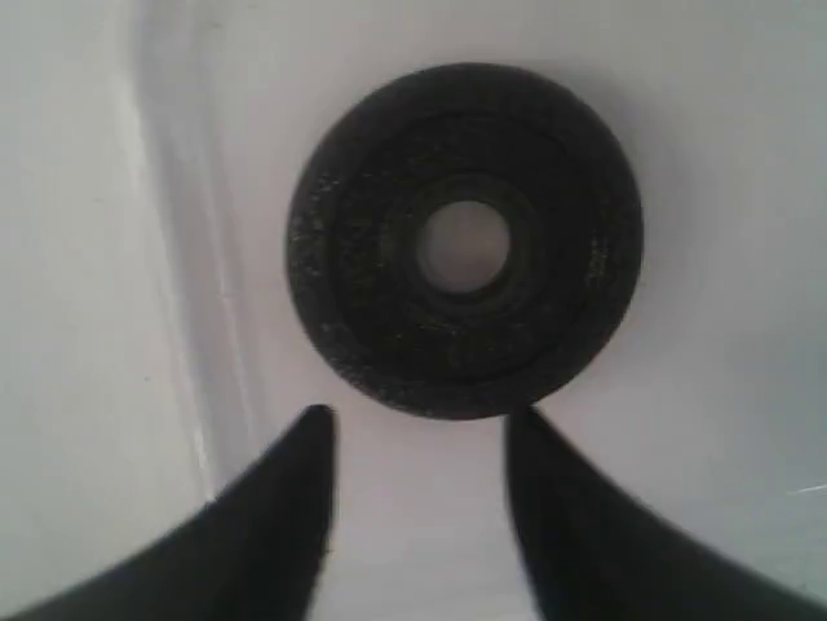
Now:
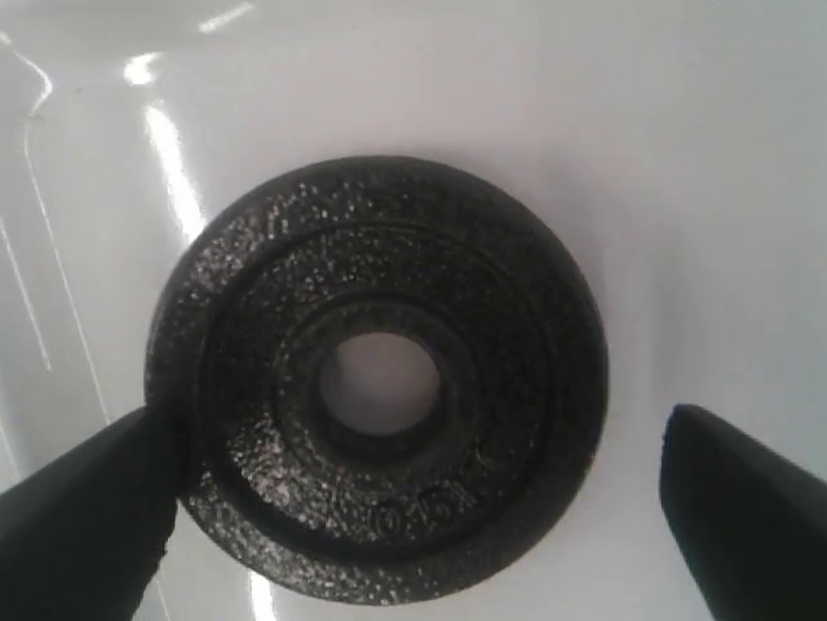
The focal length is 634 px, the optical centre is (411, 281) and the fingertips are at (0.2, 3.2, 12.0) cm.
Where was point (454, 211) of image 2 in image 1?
[535, 107]
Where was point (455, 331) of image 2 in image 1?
[529, 202]
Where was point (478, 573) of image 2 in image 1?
[537, 392]
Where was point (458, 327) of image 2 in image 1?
[530, 199]
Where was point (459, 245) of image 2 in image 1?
[538, 132]
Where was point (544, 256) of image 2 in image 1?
[603, 142]
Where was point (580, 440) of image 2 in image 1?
[620, 293]
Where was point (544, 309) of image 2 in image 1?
[598, 184]
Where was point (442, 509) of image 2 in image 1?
[506, 345]
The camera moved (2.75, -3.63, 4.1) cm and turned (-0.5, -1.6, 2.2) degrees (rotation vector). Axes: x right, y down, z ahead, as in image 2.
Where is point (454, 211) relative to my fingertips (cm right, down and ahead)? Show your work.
In image 1: (535, 107)
Lens distortion: small
Without the rotation = (535, 107) rotated by (0.5, 1.6, -2.2) degrees = (547, 95)
Parallax in y = 95 - 211 = -116 px
Pixels from centre = 95 - 281 = -186 px
Depth = (focal length · move down - pixels from centre · move ahead) / parallax = (634 · (-3.63) - (-186) · 4.1) / (-116) = (-2301.42 - (-762.6)) / (-116) = -1538.82 / (-116) = 13.3 cm
Right of the camera = (x - centre x) · depth / focal length = (454 - 411) · 13.3 / 634 = 0.9 cm
Down from the camera = (y - centre y) · depth / focal length = (211 - 281) · 13.3 / 634 = -1.5 cm
From the fingertips = (right, down, depth) - fingertips = (0.9, -1.5, 13.3) - (0.2, 3.2, 12.0) = (0.7, -4.7, 1.3) cm
If I closed now, would that point be between the fingertips? no
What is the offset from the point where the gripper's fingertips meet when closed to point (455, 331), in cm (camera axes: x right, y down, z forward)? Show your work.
In image 1: (529, 202)
Lens distortion: small
Without the rotation = (529, 202) rotated by (0.5, 1.6, -2.2) degrees = (544, 191)
Parallax in y = 191 - 331 = -140 px
Pixels from centre = 191 - 281 = -90 px
Depth = (focal length · move down - pixels from centre · move ahead) / parallax = (634 · (-3.63) - (-90) · 4.1) / (-140) = (-2301.42 - (-369)) / (-140) = -1932.42 / (-140) = 13.8 cm
Right of the camera = (x - centre x) · depth / focal length = (455 - 411) · 13.8 / 634 = 1.0 cm
Down from the camera = (y - centre y) · depth / focal length = (331 - 281) · 13.8 / 634 = 1.1 cm
From the fingertips = (right, down, depth) - fingertips = (1.0, 1.1, 13.8) - (0.2, 3.2, 12.0) = (0.8, -2.1, 1.8) cm
If I closed now, would that point be between the fingertips? no
